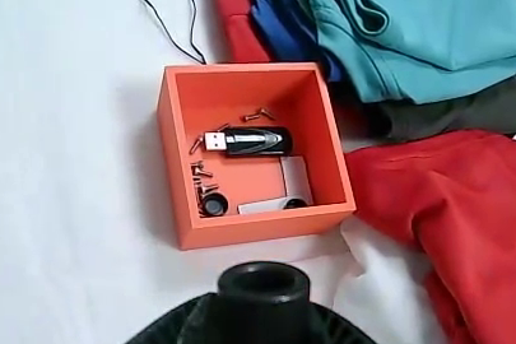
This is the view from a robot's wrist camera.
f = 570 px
the teal cloth at (417, 8) to the orange box at (205, 97) straight line: 0.155 meters
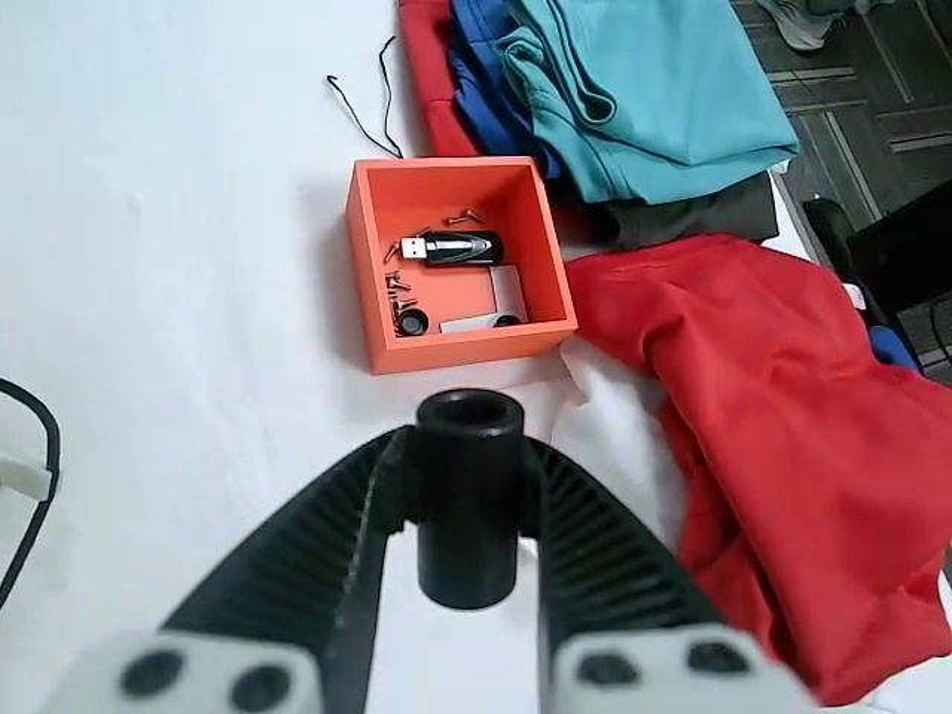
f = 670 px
the teal cloth at (649, 92) to the orange box at (402, 197) straight line: 0.155 meters
